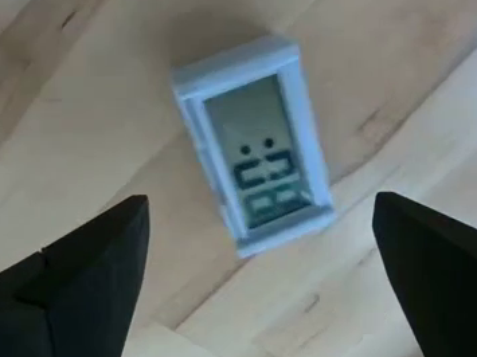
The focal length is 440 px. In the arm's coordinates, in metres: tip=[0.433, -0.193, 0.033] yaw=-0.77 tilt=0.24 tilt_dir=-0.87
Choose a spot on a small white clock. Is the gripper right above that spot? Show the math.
Small white clock: at (254, 146)
Going straight down, the gripper lands at: (247, 176)
Offset right in the image ~ 0.002 m
Offset up in the image ~ 0.008 m
Image right, in the arm's axes = (cos(yaw), sin(yaw)) = (cos(-0.77), sin(-0.77)) = (0.718, -0.696)
Image up, in the arm's axes = (-sin(yaw), cos(yaw)) = (0.696, 0.718)
Move = offset right * image right + offset up * image up = 0.002 * (0.718, -0.696) + 0.008 * (0.696, 0.718) = (0.007, 0.004) m
Target = tip + move = (0.433, -0.193) + (0.007, 0.004) = (0.440, -0.189) m
Distance to move = sqrt(0.007**2 + 0.004**2) = 0.008 m
Lined up (within 0.02 m)? 0.008 < 0.02, so yes
